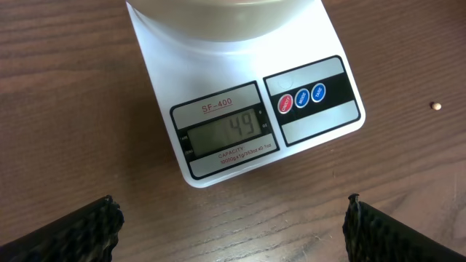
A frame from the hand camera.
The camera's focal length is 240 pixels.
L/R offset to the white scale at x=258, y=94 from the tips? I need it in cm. right: 1.8 cm
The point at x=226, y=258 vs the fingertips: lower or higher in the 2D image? lower
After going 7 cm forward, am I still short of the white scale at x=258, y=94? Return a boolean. true
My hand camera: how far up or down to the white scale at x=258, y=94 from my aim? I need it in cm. up: 1.9 cm
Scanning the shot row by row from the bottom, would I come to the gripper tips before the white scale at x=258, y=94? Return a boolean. true
